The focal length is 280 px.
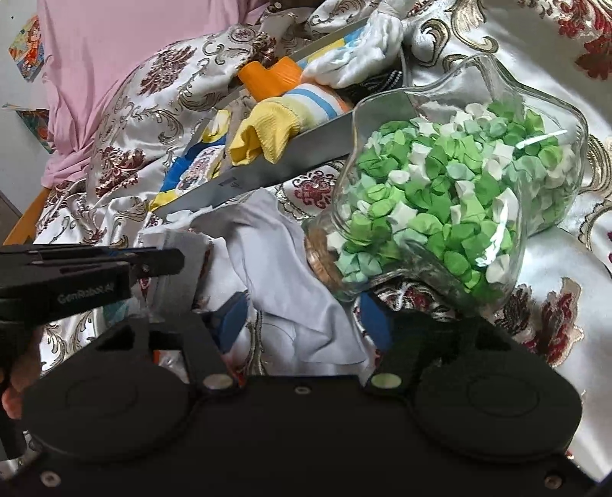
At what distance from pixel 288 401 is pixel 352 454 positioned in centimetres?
1.8

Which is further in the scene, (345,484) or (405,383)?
(405,383)

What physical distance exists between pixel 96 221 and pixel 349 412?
23.41 inches

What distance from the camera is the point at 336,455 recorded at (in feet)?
0.126

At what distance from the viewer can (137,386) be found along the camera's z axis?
0.048 m

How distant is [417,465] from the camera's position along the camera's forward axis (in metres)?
0.035

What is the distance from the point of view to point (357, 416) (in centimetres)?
4.6

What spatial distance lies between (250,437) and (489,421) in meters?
0.046

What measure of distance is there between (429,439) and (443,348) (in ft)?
0.121

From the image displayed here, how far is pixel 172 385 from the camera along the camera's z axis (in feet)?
0.167

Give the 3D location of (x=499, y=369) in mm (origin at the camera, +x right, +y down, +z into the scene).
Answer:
(44, 30, 51)

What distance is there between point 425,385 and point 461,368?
0.011 m

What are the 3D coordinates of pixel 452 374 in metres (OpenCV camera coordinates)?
(0.032, 0.030, 0.053)

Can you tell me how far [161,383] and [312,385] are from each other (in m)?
0.033

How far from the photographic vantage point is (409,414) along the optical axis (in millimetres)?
45

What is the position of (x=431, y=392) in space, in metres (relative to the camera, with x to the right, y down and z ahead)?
(0.025, 0.031, 0.049)

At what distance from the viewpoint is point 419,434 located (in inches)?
1.61

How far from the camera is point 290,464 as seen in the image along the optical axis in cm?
3.7

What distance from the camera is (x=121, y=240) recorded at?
0.447 metres
